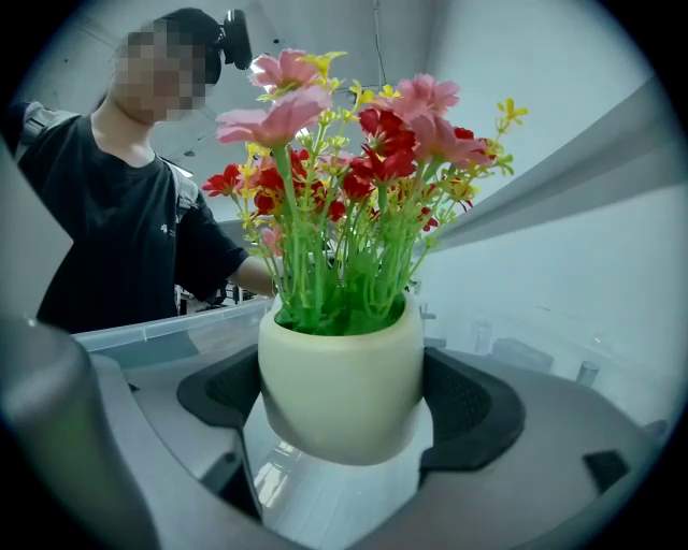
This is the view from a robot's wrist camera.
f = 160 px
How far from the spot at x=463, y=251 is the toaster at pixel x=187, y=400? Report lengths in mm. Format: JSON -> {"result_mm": null}
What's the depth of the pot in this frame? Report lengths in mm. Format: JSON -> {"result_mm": 56}
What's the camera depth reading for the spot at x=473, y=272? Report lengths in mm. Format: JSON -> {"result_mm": 957}
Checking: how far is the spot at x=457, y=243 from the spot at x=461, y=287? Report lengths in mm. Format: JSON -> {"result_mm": 384}
